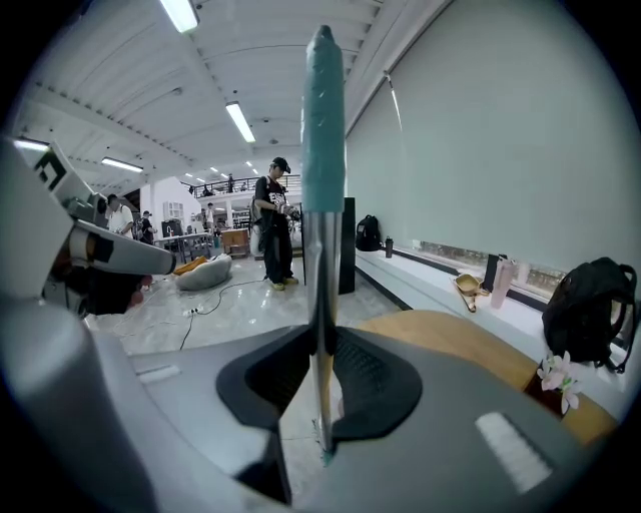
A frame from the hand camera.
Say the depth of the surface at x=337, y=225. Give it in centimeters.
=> Approx. 8.4 cm.
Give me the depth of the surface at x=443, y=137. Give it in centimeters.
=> Approx. 70.7 cm.
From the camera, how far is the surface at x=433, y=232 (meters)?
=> Approx. 0.988 m.
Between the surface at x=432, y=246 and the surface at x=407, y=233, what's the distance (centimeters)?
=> Approx. 30.7 cm.
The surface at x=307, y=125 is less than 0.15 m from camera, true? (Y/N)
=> Y.
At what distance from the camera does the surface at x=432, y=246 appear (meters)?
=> Approx. 1.026 m.
